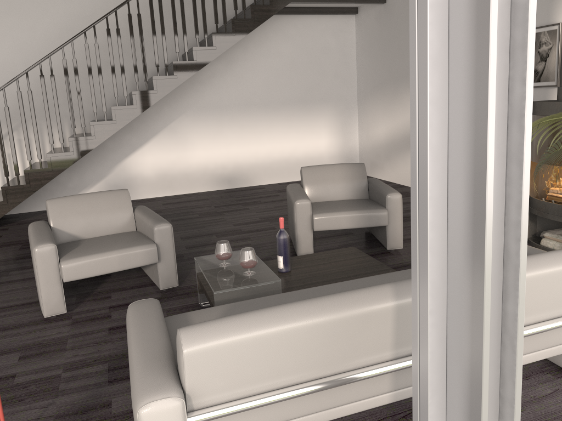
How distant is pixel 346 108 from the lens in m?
8.33

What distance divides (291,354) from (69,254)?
2.32 metres

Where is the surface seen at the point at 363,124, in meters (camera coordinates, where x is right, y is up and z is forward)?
(1.40, 1.14, 8.27)

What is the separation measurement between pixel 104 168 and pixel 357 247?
437cm

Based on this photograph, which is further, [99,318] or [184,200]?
[184,200]

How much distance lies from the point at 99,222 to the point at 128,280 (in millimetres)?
529

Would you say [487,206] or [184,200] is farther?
[184,200]

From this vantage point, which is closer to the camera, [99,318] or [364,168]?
[99,318]

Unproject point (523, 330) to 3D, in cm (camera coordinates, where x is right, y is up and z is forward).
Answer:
(57, -33, 115)

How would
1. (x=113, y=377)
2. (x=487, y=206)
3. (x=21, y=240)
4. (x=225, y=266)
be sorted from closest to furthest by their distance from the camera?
(x=487, y=206), (x=113, y=377), (x=225, y=266), (x=21, y=240)

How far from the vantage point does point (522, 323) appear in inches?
44.9

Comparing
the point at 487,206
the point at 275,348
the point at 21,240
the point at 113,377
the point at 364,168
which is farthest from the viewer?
the point at 21,240

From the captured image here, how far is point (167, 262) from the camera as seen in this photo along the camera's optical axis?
363 centimetres

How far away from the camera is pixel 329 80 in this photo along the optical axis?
321 inches

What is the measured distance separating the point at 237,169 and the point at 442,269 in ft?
22.3

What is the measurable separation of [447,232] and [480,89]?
354 millimetres

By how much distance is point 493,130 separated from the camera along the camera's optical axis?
1025mm

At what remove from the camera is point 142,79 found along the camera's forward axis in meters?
7.18

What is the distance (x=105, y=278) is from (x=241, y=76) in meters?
4.48

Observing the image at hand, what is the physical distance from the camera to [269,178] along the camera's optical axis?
318 inches

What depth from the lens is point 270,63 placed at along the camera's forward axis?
7773mm

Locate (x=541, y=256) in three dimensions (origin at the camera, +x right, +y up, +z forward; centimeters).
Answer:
(103, -26, 193)

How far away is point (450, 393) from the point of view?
1.26 metres
